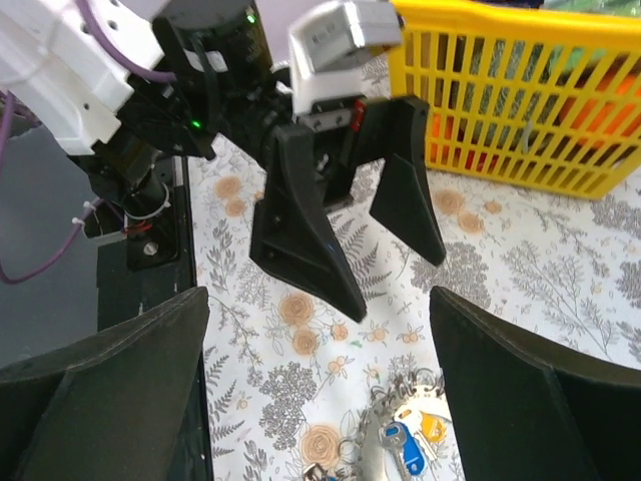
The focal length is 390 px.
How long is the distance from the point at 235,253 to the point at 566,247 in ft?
1.316

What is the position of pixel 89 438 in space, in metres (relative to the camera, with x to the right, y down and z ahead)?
(-0.044, 0.037, 0.074)

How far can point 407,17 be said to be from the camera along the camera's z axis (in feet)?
1.109

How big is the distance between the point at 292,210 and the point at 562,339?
34.0 centimetres

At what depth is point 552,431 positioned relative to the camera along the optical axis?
0.228 ft

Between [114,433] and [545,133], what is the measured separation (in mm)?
457

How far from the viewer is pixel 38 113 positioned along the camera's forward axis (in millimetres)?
386

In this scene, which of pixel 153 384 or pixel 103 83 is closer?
pixel 153 384

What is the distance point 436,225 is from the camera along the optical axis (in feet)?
0.965

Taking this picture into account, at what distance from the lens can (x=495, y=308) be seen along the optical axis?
43.2 centimetres

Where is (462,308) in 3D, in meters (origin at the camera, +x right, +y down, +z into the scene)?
(0.042, 0.019, 0.118)

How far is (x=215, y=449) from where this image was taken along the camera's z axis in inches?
15.43

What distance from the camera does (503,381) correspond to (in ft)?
0.290

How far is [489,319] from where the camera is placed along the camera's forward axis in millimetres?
108

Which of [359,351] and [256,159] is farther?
[359,351]

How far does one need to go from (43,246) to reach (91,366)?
590 millimetres

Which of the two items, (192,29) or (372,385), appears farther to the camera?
(372,385)
